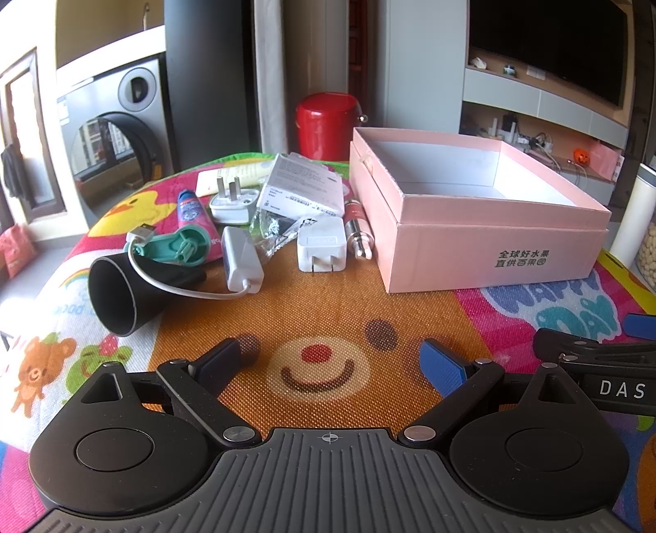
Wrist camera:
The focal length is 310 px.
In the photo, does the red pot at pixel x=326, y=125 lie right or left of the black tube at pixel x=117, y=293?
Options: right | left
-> right
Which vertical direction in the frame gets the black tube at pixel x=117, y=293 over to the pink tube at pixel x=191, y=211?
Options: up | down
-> up
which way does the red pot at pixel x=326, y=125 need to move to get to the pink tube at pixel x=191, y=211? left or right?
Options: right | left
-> left
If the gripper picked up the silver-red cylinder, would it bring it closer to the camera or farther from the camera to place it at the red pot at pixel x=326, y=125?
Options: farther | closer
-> farther
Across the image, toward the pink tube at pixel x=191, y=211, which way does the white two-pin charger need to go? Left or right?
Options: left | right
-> left
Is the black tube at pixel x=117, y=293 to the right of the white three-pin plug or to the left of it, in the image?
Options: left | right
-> left
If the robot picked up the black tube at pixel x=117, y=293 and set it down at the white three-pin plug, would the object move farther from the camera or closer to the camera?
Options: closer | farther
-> farther
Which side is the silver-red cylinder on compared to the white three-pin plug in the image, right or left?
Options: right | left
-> right
